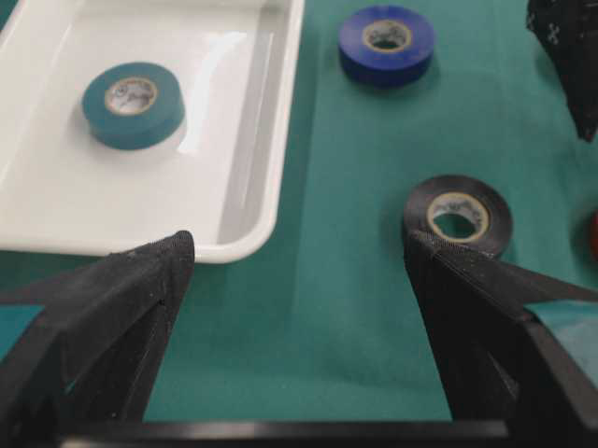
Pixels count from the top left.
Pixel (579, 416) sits 8.7 cm from the camera.
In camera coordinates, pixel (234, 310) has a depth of 36.0 cm.
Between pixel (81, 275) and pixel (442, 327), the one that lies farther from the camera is pixel (442, 327).
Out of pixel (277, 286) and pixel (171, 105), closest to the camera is pixel (277, 286).
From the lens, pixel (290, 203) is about 40.1 cm away.
